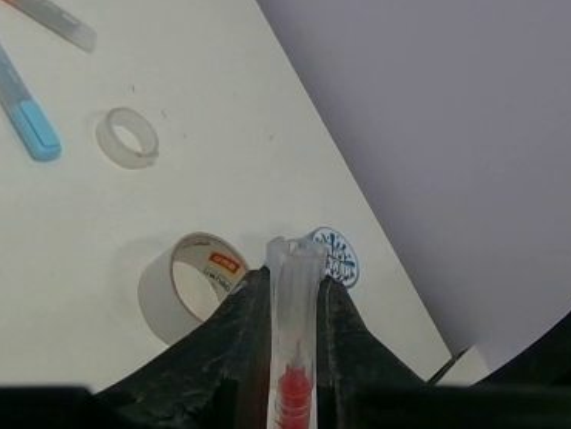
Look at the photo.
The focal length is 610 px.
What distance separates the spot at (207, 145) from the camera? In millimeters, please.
I'd estimate 624 mm.
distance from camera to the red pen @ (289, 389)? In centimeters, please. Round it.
It's 16 cm away.
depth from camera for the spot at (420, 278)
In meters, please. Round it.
The camera is 0.80 m from the spot at (420, 278).
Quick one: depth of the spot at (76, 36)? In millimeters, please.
The camera is 563 mm from the spot at (76, 36).
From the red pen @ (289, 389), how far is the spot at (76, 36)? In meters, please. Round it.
0.49 m or so.
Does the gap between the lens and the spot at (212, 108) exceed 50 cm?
Yes.
